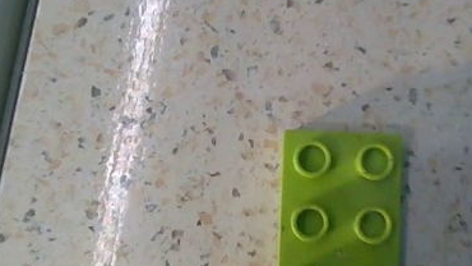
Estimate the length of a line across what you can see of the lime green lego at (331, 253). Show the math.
Actual size ≈ 3.0 cm
Edges: (279, 252), (398, 256)
Size in pixels = √((398 − 279)² + (256 − 252)²) = 119 px
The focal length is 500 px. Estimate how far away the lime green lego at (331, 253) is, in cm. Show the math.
Distance from the camera = focal length × actual size / size in pixels = 500 × 3.0 / 119 = 12.6 cm
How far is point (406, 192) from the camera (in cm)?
13.9
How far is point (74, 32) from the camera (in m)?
0.14
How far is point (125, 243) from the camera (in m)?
0.14
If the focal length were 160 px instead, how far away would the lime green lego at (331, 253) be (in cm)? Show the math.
Distance from the camera = focal length × actual size / size in pixels = 160 × 3.0 / 119 = 4.0 cm
